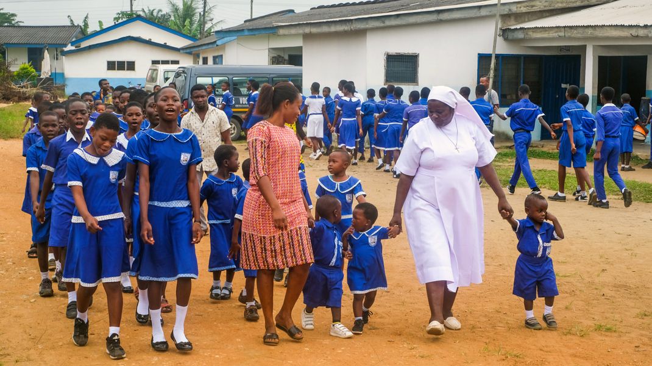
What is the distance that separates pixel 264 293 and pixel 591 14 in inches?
625

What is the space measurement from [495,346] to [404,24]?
1452 centimetres

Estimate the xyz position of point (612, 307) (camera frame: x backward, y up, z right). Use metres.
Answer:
(-6.29, -1.03, 2.38)

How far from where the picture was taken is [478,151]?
557 centimetres

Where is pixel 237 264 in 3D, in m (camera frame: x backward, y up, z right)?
(-6.12, -0.66, -0.71)

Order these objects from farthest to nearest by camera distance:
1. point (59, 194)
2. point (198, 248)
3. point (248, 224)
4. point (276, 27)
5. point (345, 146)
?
point (276, 27), point (345, 146), point (198, 248), point (59, 194), point (248, 224)

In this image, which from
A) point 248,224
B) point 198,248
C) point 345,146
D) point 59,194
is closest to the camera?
point 248,224

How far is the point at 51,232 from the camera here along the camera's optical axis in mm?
6051

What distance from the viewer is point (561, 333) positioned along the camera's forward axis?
557 centimetres

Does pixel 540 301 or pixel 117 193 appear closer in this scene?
pixel 117 193

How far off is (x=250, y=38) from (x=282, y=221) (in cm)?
2414

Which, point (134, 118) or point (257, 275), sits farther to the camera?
point (134, 118)

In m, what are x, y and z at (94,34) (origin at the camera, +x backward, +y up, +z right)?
(-45.06, 8.85, -13.83)

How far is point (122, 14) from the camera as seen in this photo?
59469 millimetres

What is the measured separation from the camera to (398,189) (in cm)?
557

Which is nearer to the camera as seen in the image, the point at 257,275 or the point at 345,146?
the point at 257,275

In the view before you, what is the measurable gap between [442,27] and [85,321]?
1548 centimetres

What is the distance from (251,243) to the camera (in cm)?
503

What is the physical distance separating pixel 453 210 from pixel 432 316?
2.50ft

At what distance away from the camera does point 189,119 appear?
843cm

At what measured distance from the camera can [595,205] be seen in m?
11.3

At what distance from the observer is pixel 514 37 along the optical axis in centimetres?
1867

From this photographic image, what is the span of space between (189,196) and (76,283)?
2.41 meters
